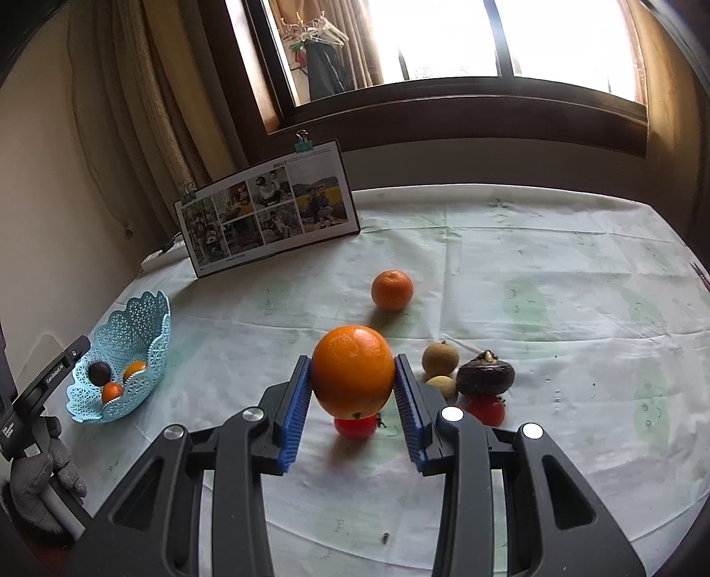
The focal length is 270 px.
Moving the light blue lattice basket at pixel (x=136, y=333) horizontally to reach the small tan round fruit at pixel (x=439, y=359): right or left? right
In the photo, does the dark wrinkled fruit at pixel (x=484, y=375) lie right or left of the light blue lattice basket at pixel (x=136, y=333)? right
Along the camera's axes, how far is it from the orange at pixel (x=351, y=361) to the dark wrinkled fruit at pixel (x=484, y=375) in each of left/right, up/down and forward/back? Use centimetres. right 8 centimetres, then down 2 centimetres, then forward 5 centimetres
